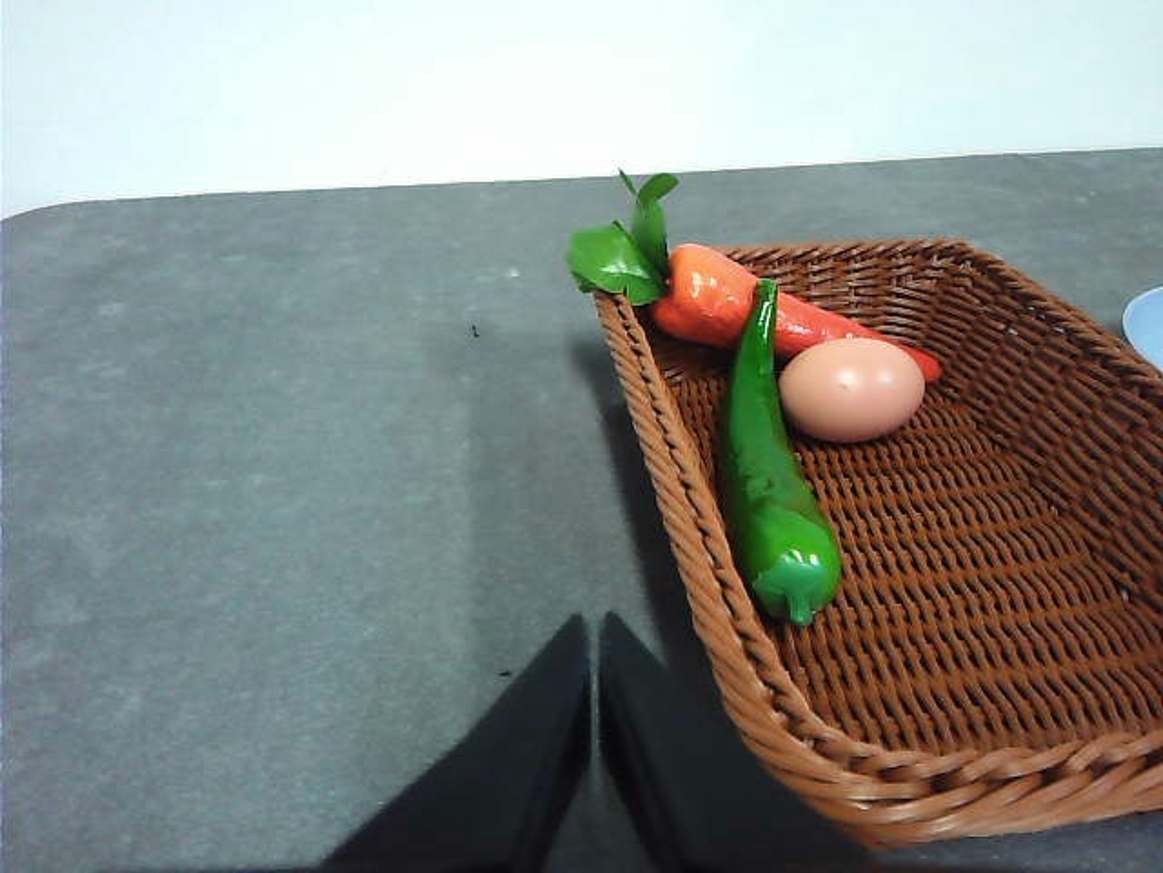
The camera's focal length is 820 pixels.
**Question:** will need to grip the pinkish-tan egg at pixel (x=849, y=390), how wide is it
Roughly is fine. Spell it out.
**Answer:** Two inches

**Question:** Next: the basket at pixel (x=974, y=686) or the red-orange carrot at pixel (x=709, y=301), which is closer to the camera?
**Answer:** The basket

**Question:** In terms of distance to the camera, which is greater: the green pepper at pixel (x=785, y=546) or the pinkish-tan egg at pixel (x=849, y=390)?
**Answer:** The pinkish-tan egg

